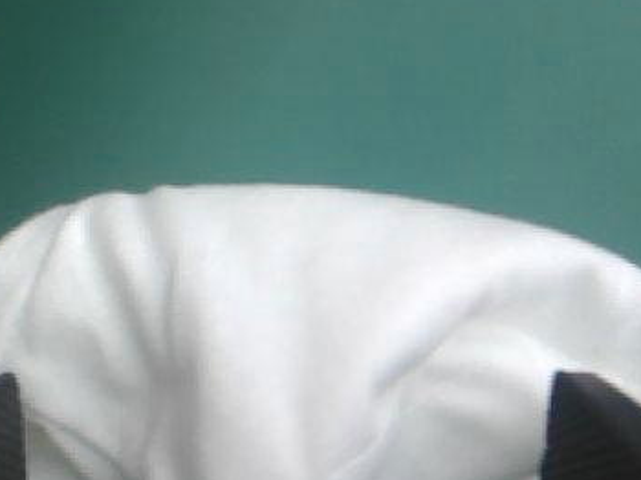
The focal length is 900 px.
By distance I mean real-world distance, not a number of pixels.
[request] how far between the spot at (x=541, y=367) and the spot at (x=513, y=50)
[reply] The direct distance between the spot at (x=541, y=367) and the spot at (x=513, y=50) works out to 0.143 m.
[request] How far back from the lens is the spot at (x=541, y=367)?
[reply] In this image, the depth of the spot at (x=541, y=367) is roughly 0.155 m.
[request] Say the depth of the spot at (x=614, y=112).
[reply] In camera coordinates, the spot at (x=614, y=112) has a depth of 0.275 m.
[request] depth of the spot at (x=19, y=211)
[reply] In camera coordinates, the spot at (x=19, y=211) has a depth of 0.220 m.
[request] Let me know the depth of the spot at (x=513, y=50).
[reply] The spot at (x=513, y=50) lies at roughly 0.273 m from the camera.
[request] Camera distance of the spot at (x=425, y=127)?
[reply] The distance between the lens and the spot at (x=425, y=127) is 0.258 m.
[request] Give me the range from the camera to the spot at (x=74, y=141).
[reply] In this image, the depth of the spot at (x=74, y=141) is roughly 0.230 m.
